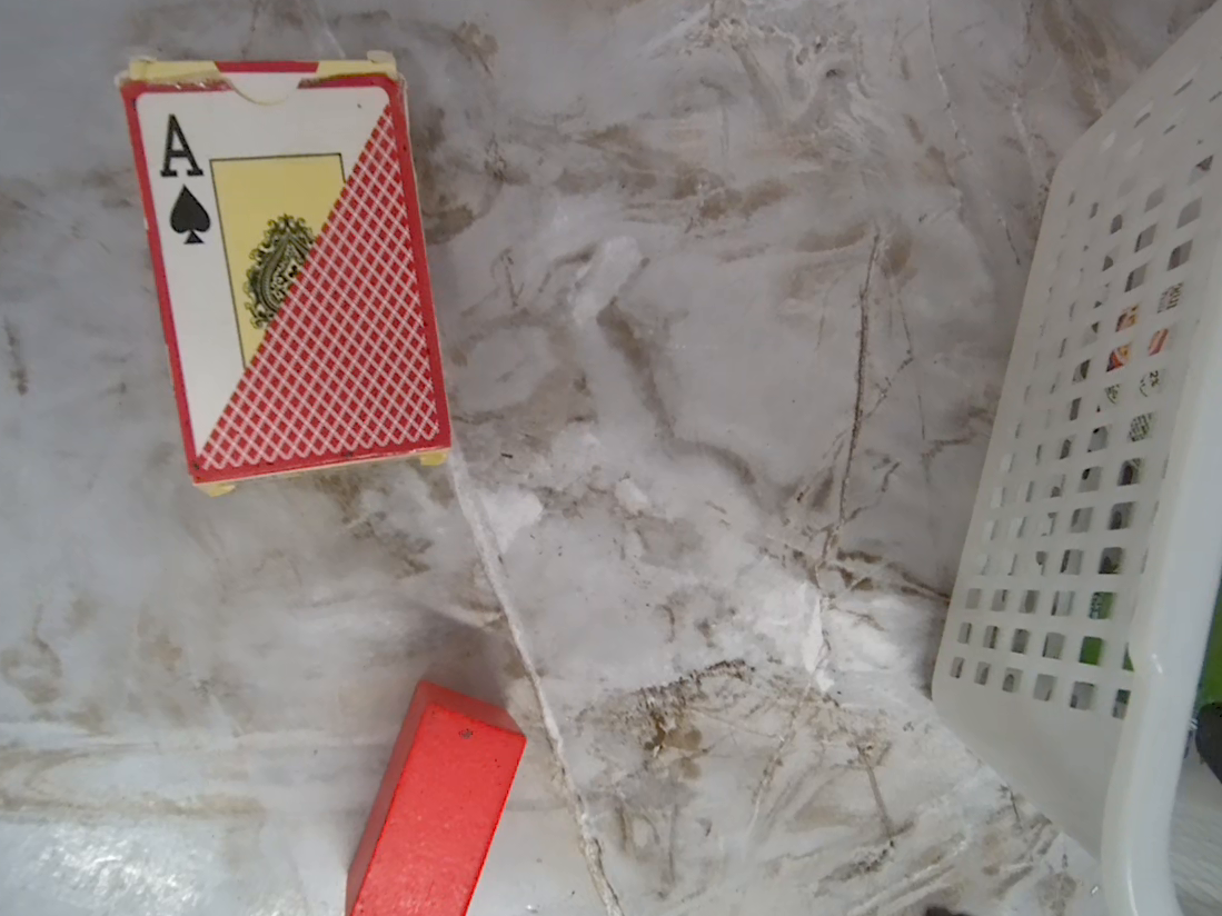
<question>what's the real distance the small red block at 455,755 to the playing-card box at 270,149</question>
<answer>roughly 146 millimetres</answer>
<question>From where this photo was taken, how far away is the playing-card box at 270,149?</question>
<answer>Somewhere near 182 millimetres.</answer>
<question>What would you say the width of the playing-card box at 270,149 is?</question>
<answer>Close to 63 millimetres.</answer>
